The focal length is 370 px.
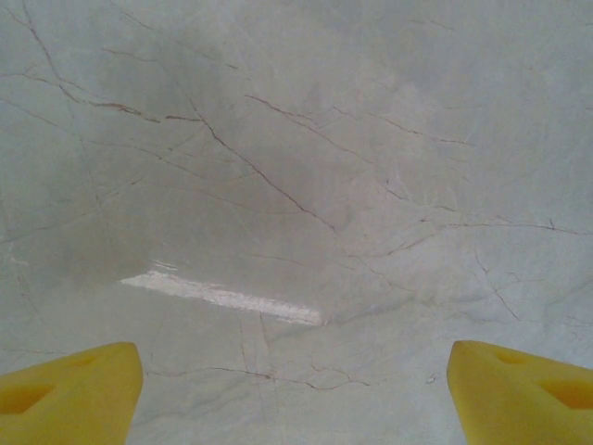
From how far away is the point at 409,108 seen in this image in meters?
0.12

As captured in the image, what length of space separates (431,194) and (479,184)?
0.02 metres

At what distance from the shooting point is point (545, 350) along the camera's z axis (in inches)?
8.08

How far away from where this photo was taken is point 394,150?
12.9 cm

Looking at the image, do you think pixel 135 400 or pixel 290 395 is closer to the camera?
pixel 135 400

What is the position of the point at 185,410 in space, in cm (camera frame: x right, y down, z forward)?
(-4.1, 7.3, 14.1)

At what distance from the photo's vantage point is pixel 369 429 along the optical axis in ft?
0.59

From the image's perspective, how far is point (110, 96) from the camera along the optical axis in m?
0.10

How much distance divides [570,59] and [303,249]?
12.6 centimetres

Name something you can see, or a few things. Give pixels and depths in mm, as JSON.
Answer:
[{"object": "bench", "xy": [278, 185], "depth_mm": 121}]

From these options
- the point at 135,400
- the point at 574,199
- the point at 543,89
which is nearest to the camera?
the point at 135,400

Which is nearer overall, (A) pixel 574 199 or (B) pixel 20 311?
(B) pixel 20 311

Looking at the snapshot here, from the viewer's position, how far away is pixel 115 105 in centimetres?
9.8

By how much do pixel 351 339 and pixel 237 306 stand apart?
5.4 cm

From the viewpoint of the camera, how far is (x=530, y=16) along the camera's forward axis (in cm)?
12.7

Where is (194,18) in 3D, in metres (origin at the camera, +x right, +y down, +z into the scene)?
(-0.026, -0.055, 0.096)

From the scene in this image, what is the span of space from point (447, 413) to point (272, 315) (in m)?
0.13

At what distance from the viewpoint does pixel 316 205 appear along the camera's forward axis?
0.418 feet
